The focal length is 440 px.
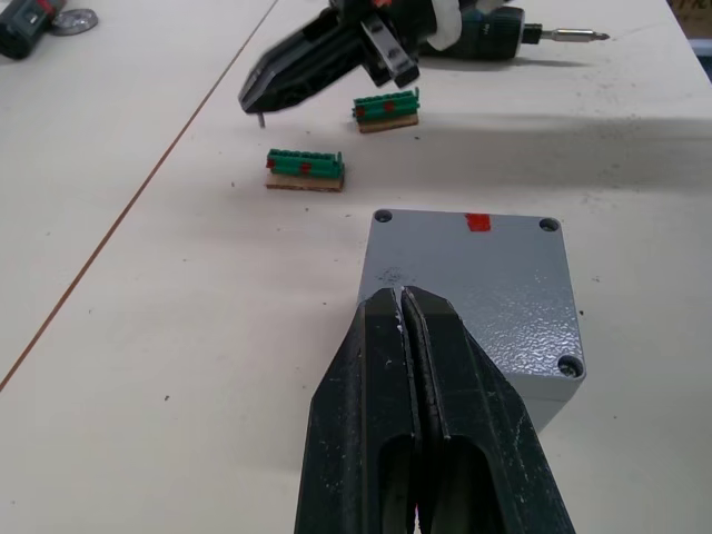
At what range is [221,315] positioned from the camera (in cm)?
22.6

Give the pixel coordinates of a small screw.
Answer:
(261, 116)

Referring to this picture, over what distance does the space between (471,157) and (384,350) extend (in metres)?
0.246

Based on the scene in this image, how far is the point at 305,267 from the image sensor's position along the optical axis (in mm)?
241

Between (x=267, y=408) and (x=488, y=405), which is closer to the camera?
(x=488, y=405)

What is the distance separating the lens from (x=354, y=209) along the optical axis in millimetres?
266

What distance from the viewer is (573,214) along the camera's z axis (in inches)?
9.91

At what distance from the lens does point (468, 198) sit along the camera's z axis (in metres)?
0.265

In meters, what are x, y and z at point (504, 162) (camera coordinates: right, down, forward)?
(0.097, -0.067, 0.284)

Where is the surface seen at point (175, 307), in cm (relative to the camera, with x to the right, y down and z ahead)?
(-9.5, 2.2, 23.2)

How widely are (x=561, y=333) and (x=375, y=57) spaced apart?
173mm

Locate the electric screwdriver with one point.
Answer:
[496, 26]

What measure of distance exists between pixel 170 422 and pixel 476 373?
0.171 meters

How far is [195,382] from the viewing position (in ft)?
0.672

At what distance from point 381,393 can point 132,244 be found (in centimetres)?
24.5

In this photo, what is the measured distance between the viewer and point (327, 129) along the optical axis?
1.047 feet

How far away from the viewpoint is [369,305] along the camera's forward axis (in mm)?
81

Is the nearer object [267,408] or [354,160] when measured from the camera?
[267,408]

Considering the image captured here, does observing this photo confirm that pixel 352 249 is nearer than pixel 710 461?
No
